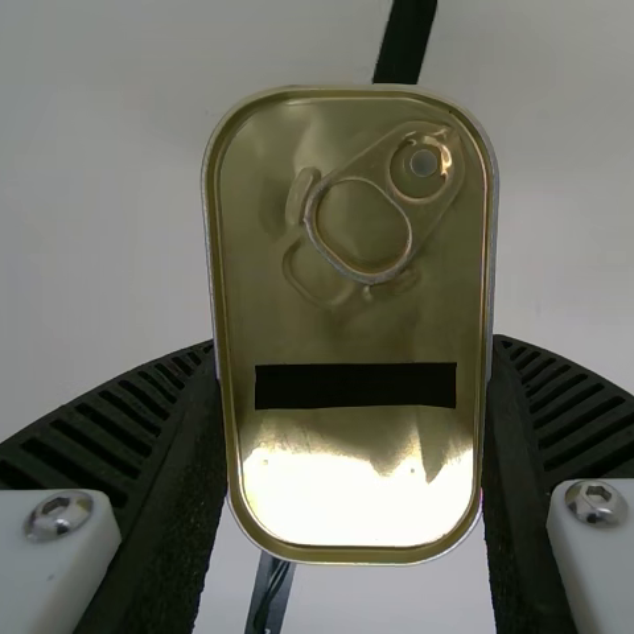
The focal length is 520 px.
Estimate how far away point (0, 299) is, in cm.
23.8
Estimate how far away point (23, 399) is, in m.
0.243
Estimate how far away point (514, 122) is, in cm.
23.6
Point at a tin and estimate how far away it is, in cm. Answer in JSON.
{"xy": [357, 324], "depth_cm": 9.8}
